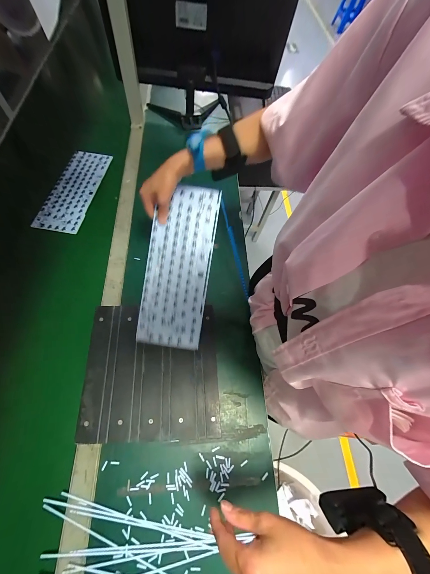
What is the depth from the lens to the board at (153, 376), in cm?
41.1
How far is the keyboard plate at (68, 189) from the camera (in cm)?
60.7
